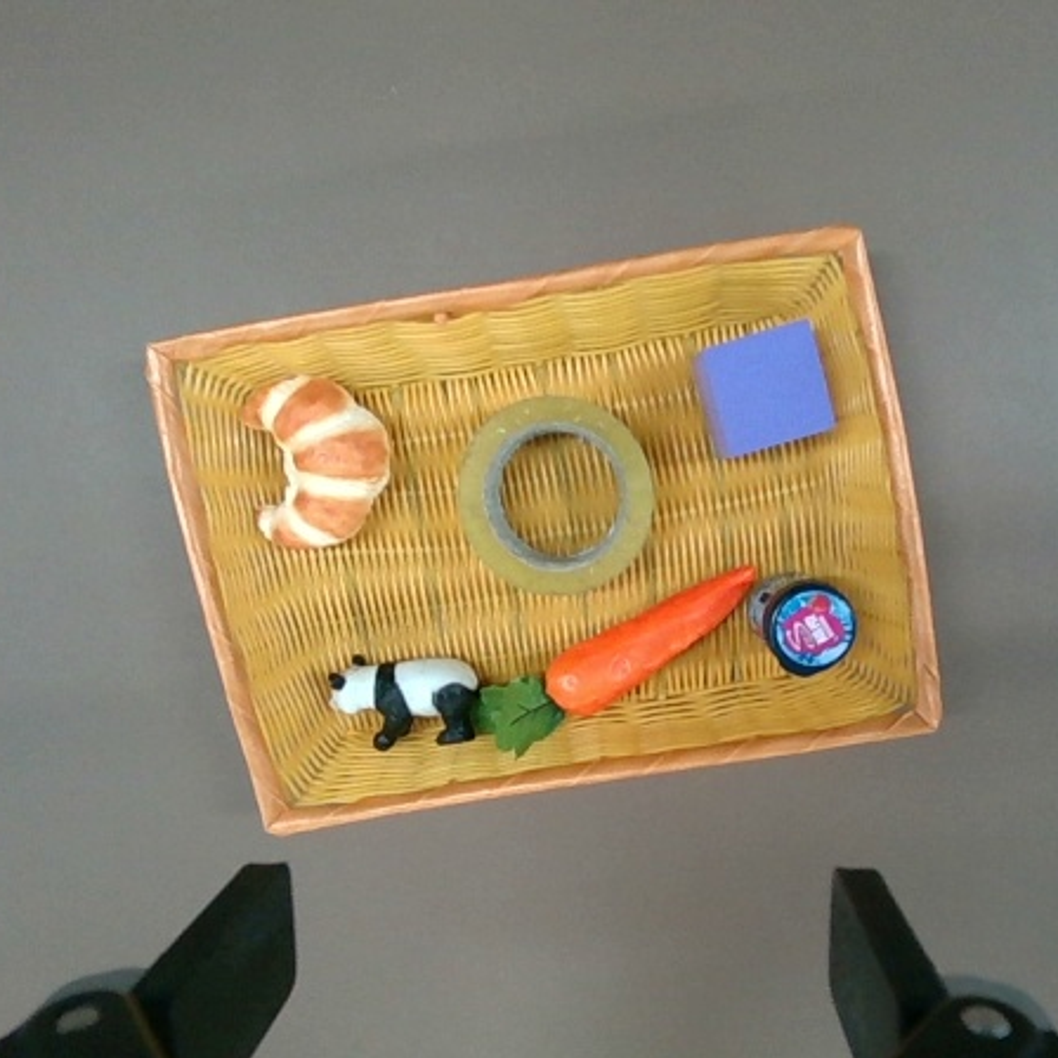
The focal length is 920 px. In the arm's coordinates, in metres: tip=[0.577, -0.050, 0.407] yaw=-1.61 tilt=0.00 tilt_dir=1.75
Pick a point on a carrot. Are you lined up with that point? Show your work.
Carrot: pixel (624, 655)
Spot straight below the gripper: (604, 619)
Error right in the image ≈ 0.013 m
Error up in the image ≈ -0.018 m
Image right, in the arm's axes = (cos(yaw), sin(yaw)) = (cos(-1.61), sin(-1.61)) = (-0.039, -0.999)
Image up, in the arm's axes = (-sin(yaw), cos(yaw)) = (0.999, -0.039)
Move = error right · image right + error up · image up = 0.013 · (-0.039, -0.999) + (-0.018) · (0.999, -0.039) = (-0.018, -0.012) m
Target = tip + move = (0.577, -0.050) + (-0.018, -0.012) = (0.559, -0.062) m
Length of the move = √((-0.018)² + (-0.012)²) = 0.022 m
Lined up (within 0.02 m)? 0.022 ≥ 0.02, so no
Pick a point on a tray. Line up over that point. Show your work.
Tray: pixel (608, 331)
Spot straight below the gripper: (604, 619)
Error right in the image ≈ 0.006 m
Error up in the image ≈ 0.171 m
Image right, in the arm's axes = (cos(yaw), sin(yaw)) = (cos(-1.61), sin(-1.61)) = (-0.039, -0.999)
Image up, in the arm's axes = (-sin(yaw), cos(yaw)) = (0.999, -0.039)
Move = error right · image right + error up · image up = 0.006 · (-0.039, -0.999) + 0.171 · (0.999, -0.039) = (0.171, -0.013) m
Target = tip + move = (0.577, -0.050) + (0.171, -0.013) = (0.748, -0.063) m
Length of the move = √(0.171² + (-0.013)²) = 0.171 m
Lined up before moving (within 0.02 m)? 0.171 ≥ 0.02, so no
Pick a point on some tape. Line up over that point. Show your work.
Tape: pixel (534, 419)
Spot straight below the gripper: (604, 619)
Error right in the image ≈ -0.035 m
Error up in the image ≈ 0.120 m
Image right, in the arm's axes = (cos(yaw), sin(yaw)) = (cos(-1.61), sin(-1.61)) = (-0.039, -0.999)
Image up, in the arm's axes = (-sin(yaw), cos(yaw)) = (0.999, -0.039)
Move = error right · image right + error up · image up = -0.035 · (-0.039, -0.999) + 0.120 · (0.999, -0.039) = (0.121, 0.030) m
Target = tip + move = (0.577, -0.050) + (0.121, 0.030) = (0.698, -0.020) m
Length of the move = √(0.121² + 0.030²) = 0.125 m
Lined up before moving (within 0.02 m)? 0.125 ≥ 0.02, so no
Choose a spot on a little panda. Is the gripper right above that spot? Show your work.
Little panda: pixel (430, 686)
Spot straight below the gripper: (604, 619)
Error right in the image ≈ -0.102 m
Error up in the image ≈ -0.034 m
Image right, in the arm's axes = (cos(yaw), sin(yaw)) = (cos(-1.61), sin(-1.61)) = (-0.039, -0.999)
Image up, in the arm's axes = (-sin(yaw), cos(yaw)) = (0.999, -0.039)
Move = error right · image right + error up · image up = -0.102 · (-0.039, -0.999) + (-0.034) · (0.999, -0.039) = (-0.030, 0.103) m
Target = tip + move = (0.577, -0.050) + (-0.030, 0.103) = (0.547, 0.053) m
Length of the move = √((-0.030)² + 0.103²) = 0.107 m
Lined up (within 0.02 m)? 0.107 ≥ 0.02, so no
